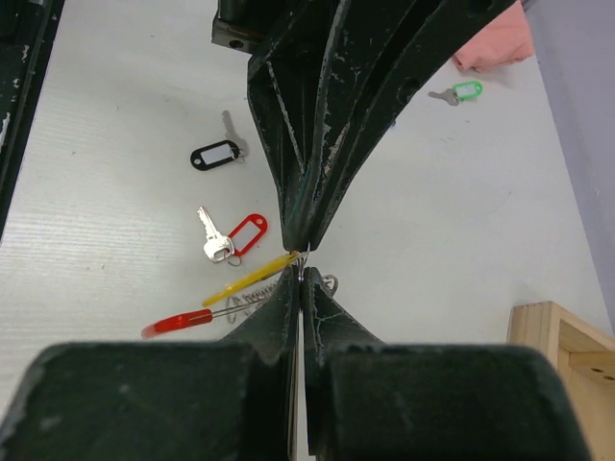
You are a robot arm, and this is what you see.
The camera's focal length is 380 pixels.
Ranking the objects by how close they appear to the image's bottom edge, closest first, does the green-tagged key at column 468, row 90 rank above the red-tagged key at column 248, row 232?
No
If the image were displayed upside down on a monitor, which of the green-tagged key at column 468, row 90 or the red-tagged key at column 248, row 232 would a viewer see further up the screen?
The red-tagged key
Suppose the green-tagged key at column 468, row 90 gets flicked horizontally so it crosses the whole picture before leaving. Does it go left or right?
Left
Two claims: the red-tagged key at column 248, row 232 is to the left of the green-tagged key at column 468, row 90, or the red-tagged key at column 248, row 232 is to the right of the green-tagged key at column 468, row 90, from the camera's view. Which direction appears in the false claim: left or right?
Right
